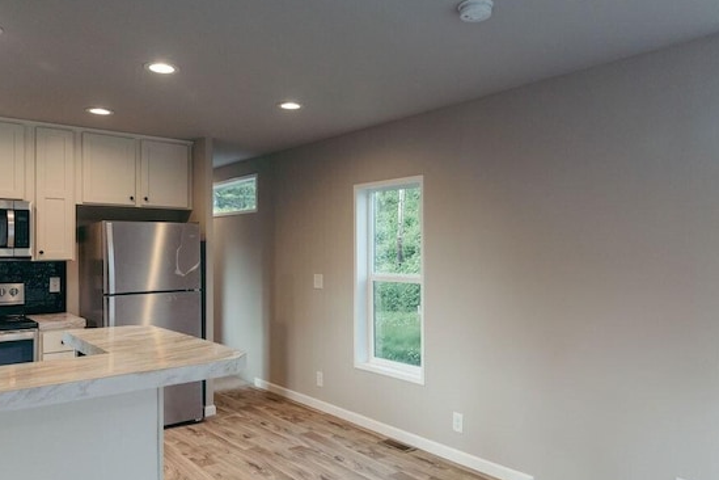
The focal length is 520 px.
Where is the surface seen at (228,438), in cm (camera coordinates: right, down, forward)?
(-100, 151, 395)

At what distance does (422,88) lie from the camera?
10.6 ft

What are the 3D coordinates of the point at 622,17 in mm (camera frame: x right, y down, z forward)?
(1115, -940, 2249)

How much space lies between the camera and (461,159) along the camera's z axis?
3.52 meters

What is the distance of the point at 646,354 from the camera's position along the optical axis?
2.61 metres

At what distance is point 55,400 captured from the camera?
1326 mm

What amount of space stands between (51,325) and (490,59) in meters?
3.36

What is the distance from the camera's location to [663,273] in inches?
101

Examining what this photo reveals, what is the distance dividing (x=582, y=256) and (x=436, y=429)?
160 cm

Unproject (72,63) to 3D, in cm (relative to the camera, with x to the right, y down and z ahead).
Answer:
(-150, -92, 274)

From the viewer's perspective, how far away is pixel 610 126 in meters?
2.78

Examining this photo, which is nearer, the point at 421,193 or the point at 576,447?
the point at 576,447

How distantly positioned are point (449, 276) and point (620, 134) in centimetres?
137

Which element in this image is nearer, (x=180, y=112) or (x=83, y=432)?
(x=83, y=432)

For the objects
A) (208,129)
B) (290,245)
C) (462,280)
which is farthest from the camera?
(290,245)

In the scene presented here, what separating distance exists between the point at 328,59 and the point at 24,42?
1.43 meters

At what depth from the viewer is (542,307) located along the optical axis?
3056 millimetres

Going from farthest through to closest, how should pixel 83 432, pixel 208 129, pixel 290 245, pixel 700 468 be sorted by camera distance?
pixel 290 245
pixel 208 129
pixel 700 468
pixel 83 432

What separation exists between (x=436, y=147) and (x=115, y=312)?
8.71 feet

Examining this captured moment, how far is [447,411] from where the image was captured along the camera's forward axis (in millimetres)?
3574

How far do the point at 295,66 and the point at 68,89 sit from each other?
146 centimetres

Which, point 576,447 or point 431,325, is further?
point 431,325

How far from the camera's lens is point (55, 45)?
8.19 ft
